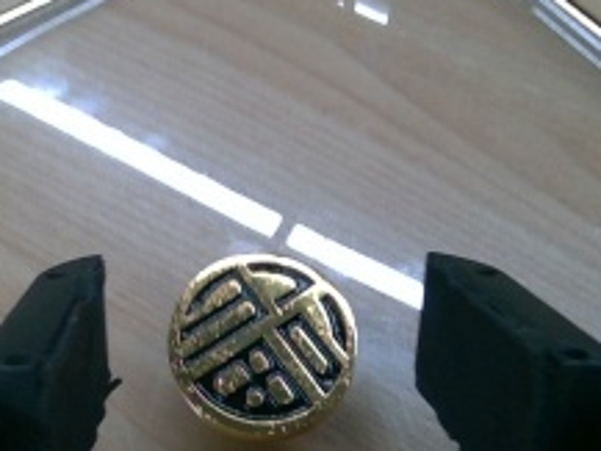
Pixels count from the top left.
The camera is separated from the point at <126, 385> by 12cm.
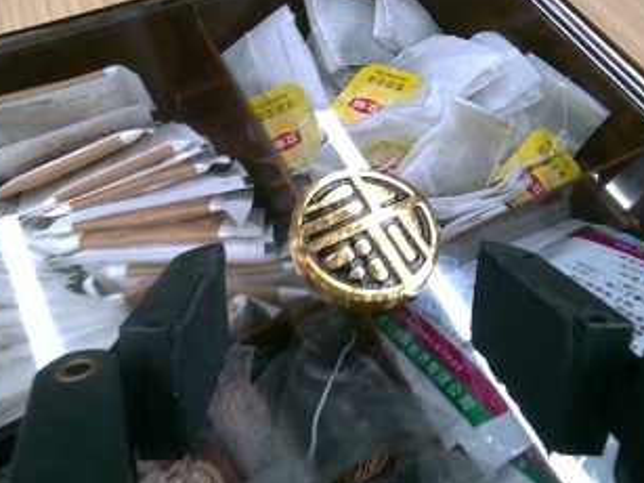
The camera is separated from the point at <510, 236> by 16cm.
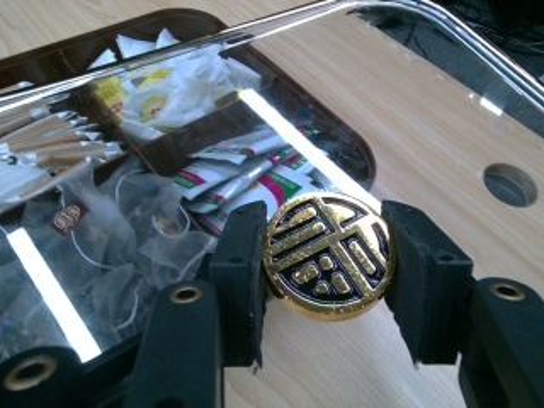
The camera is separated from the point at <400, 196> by 31cm.
